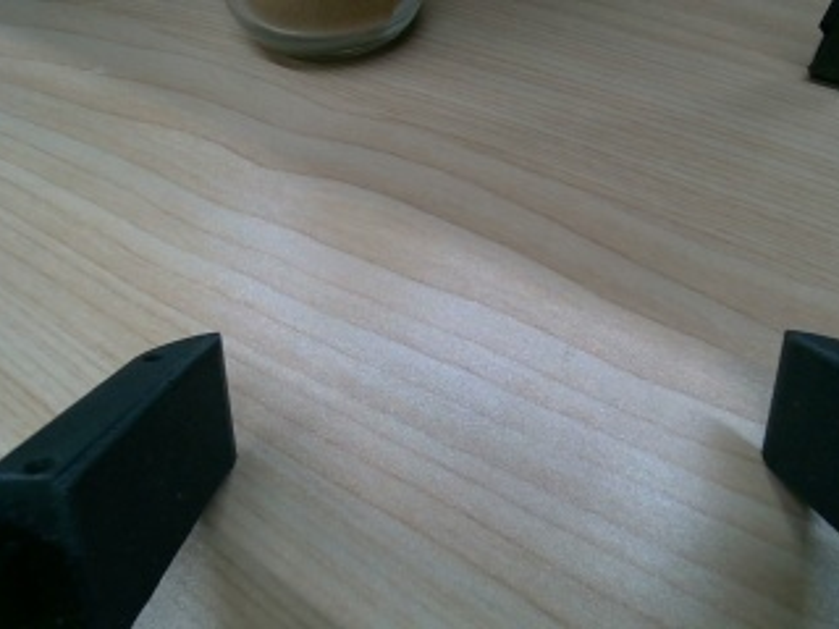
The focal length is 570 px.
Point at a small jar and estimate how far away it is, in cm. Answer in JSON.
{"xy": [302, 27], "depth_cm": 14.9}
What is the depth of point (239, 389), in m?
0.097
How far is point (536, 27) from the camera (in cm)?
16.7
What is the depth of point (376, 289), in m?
0.110
